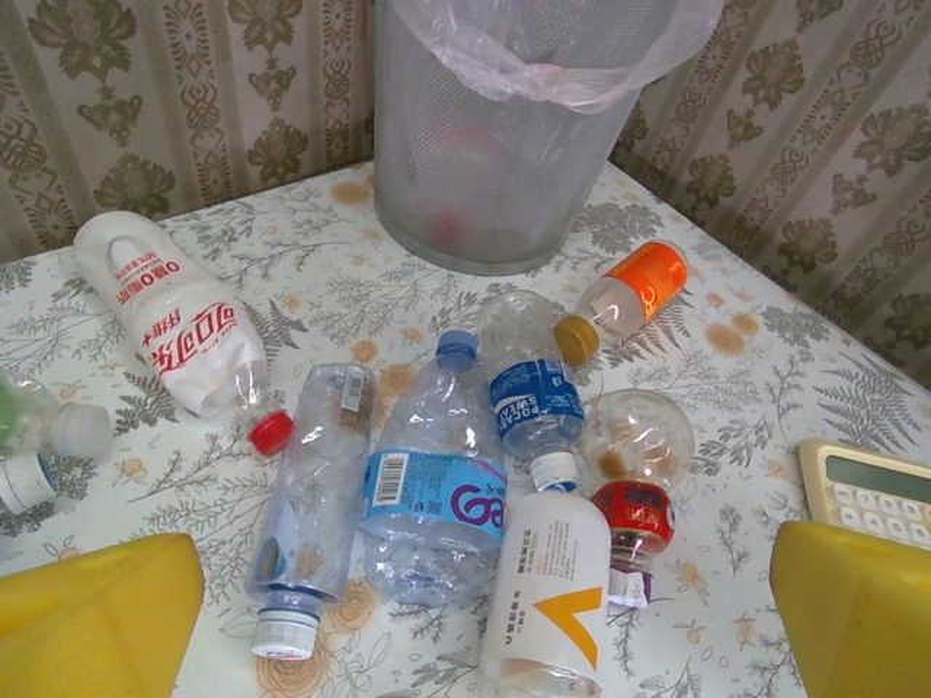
- Relative to where the hand is now, is the blue label at (x=412, y=483) left or right?
- Left.
- Would the gripper still be short of the blue label at (x=412, y=483) after advancing 8 centimetres in the direction it points?
- Yes.
